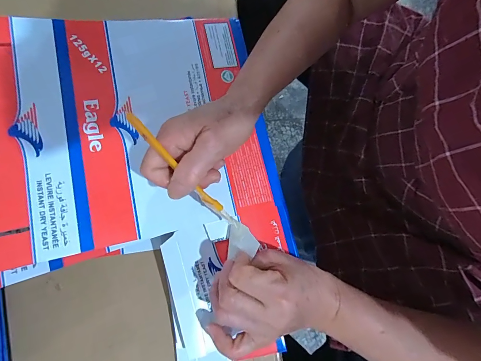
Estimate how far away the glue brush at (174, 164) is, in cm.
23.5
